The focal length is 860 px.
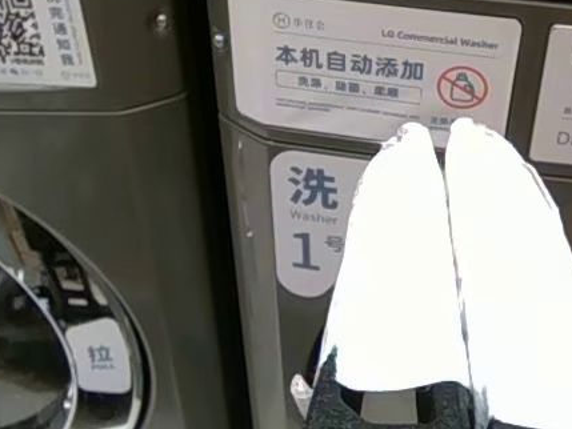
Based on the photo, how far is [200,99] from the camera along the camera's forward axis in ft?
2.326

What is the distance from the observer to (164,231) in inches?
30.64

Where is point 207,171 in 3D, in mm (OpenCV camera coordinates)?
(-65, -38, 755)

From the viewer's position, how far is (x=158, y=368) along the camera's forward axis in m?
0.895

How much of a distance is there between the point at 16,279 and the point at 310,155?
33.2 cm

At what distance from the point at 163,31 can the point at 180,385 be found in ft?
1.340

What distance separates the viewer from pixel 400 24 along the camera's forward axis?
553mm

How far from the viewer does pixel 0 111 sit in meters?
0.690

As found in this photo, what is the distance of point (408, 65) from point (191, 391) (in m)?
0.488

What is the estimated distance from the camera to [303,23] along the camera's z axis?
57.2 cm

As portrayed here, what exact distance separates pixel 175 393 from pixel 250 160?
0.345m

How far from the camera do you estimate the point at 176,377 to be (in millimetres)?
907

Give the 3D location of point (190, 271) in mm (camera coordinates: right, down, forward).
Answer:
(-86, 51, 818)

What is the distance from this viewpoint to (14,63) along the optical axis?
66.0cm

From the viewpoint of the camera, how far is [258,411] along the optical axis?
2.996ft

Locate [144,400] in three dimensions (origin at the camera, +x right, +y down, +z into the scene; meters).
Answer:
(-0.143, 0.191, 0.925)
